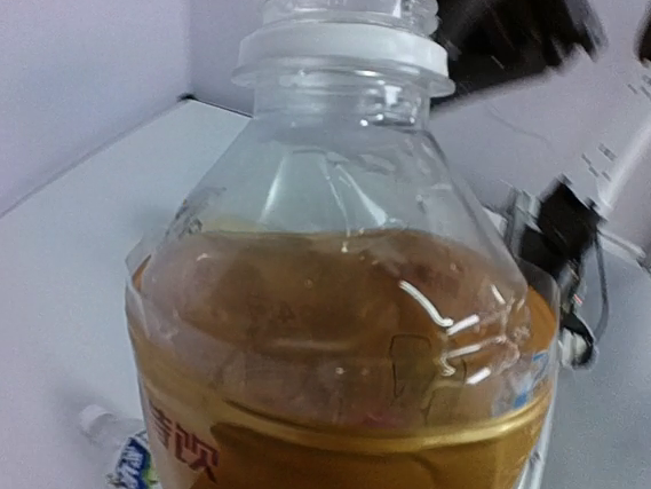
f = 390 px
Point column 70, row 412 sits 12 in from the camera.
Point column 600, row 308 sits 20 in from the camera.
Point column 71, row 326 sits 15 in from the camera.
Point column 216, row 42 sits 31 in from the camera.
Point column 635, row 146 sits 14 in from the camera.
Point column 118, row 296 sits 17 in from the camera.
